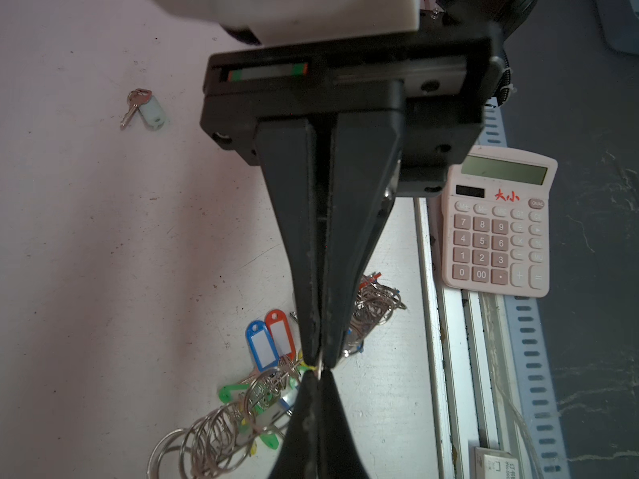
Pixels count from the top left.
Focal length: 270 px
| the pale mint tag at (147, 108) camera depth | 30.9 cm |
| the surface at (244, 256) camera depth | 28.6 cm |
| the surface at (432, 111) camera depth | 9.8 cm |
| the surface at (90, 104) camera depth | 30.8 cm |
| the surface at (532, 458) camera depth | 26.7 cm |
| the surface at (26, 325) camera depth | 24.9 cm |
